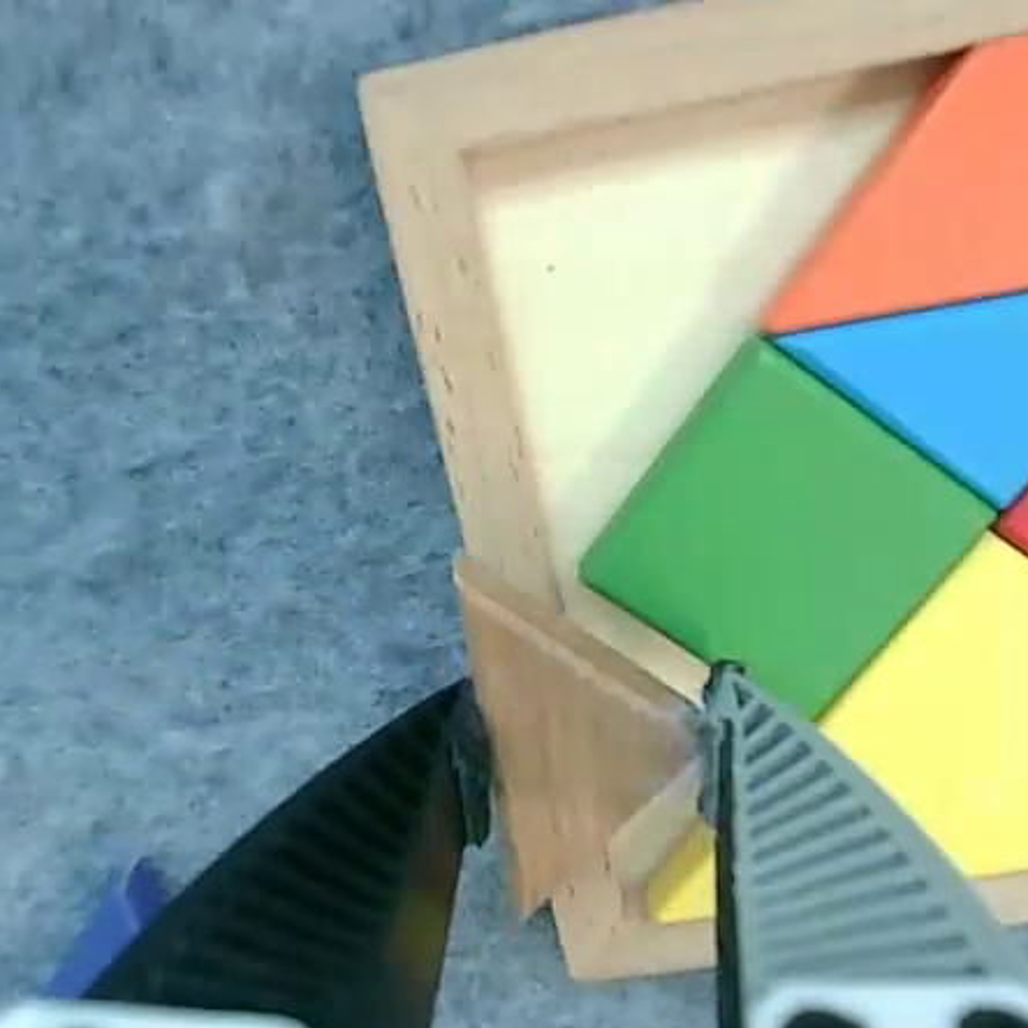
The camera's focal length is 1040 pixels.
**Would swinging the camera left bring the green square at 783,531 closer to the middle of the image?**
no

**Would turning the camera to the left make the green square at 783,531 drift toward the edge of the frame?**
yes

